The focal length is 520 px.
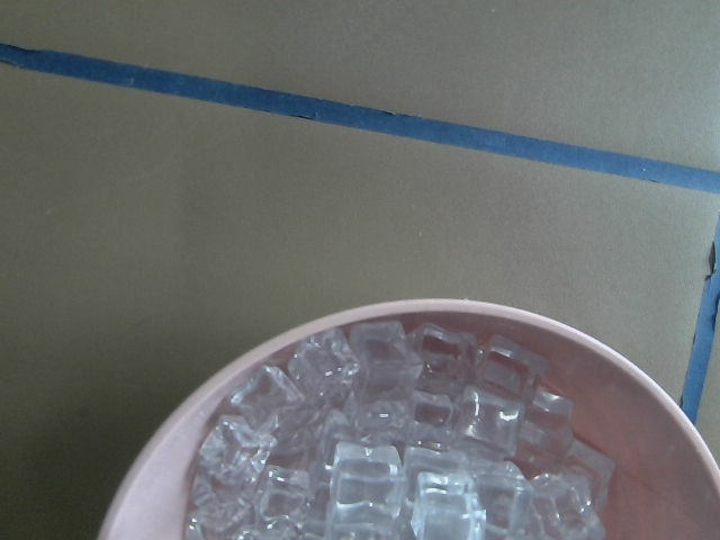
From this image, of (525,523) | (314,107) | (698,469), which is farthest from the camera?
(314,107)

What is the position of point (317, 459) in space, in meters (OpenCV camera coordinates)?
(-0.017, 0.073, 0.199)

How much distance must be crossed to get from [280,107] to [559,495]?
7.92 inches

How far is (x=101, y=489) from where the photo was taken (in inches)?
9.66

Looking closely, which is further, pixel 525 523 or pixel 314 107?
pixel 314 107

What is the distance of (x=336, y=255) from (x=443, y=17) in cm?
12.0

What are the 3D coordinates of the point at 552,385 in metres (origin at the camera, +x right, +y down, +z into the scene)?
(0.075, 0.046, 0.203)

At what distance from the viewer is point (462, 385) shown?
0.201m

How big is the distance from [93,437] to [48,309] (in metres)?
0.063

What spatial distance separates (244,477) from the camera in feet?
0.656

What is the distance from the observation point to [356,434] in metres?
0.198

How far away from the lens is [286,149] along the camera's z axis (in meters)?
0.240

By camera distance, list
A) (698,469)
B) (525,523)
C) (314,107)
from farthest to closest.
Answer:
1. (314,107)
2. (525,523)
3. (698,469)

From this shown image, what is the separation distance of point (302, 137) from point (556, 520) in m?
0.192

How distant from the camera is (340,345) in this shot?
19.0cm

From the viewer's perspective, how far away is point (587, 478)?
203mm

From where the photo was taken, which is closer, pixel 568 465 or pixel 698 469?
pixel 698 469

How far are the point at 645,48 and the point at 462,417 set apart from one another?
19.3 cm

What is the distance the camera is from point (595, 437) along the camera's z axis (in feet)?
0.668

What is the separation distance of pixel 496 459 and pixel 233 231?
0.149 metres

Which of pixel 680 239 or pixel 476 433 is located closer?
pixel 476 433

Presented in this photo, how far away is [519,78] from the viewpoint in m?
0.243

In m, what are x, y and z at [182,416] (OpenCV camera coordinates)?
(-0.051, 0.042, 0.147)
